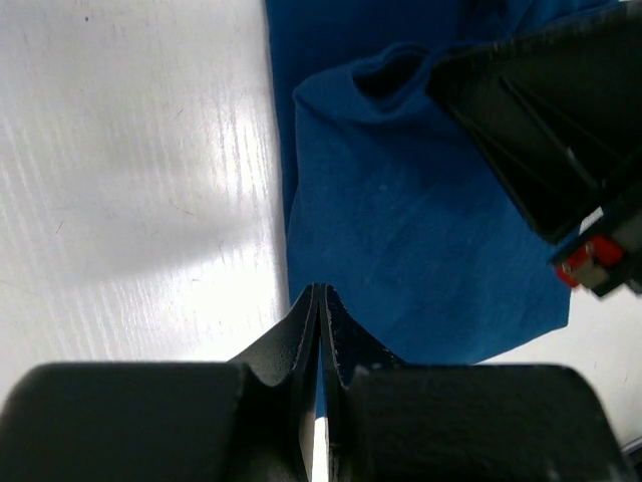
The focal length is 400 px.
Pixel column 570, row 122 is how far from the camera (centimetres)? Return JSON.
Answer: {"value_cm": 11.4}
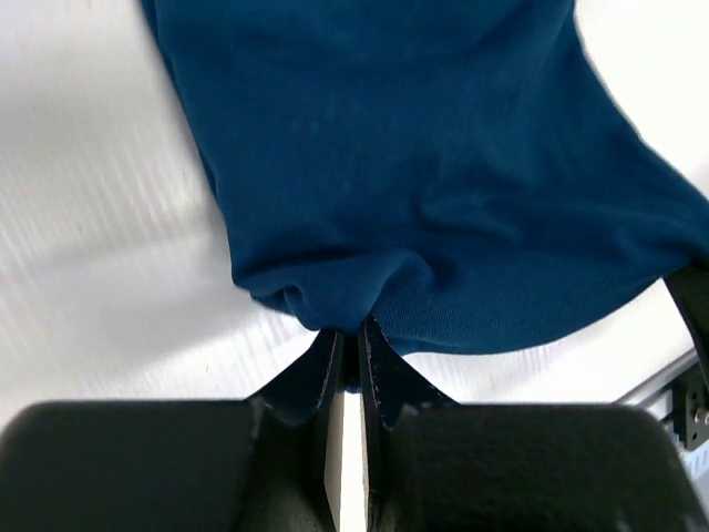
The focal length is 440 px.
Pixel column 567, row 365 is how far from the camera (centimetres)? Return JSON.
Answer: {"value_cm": 27.5}
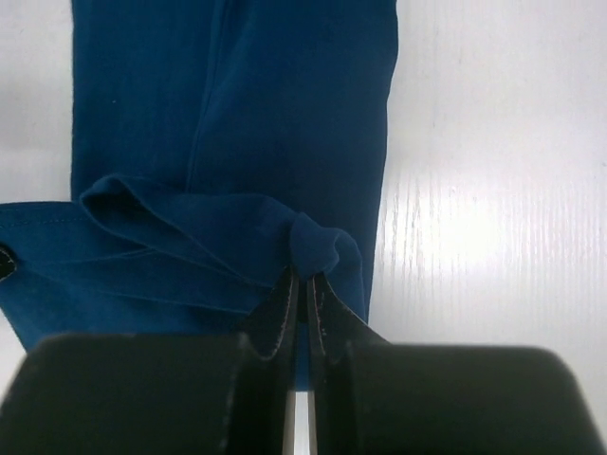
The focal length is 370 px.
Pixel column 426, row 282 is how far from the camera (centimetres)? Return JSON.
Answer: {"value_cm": 22.7}
